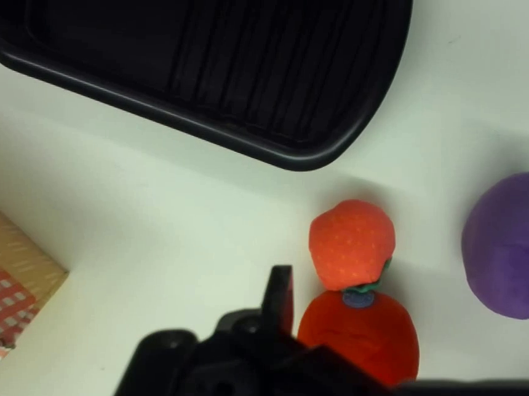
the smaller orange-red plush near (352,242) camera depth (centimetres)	26.9
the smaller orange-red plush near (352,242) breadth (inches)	2.1
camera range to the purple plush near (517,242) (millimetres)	221
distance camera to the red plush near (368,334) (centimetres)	25.9
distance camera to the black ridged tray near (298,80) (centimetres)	28.8
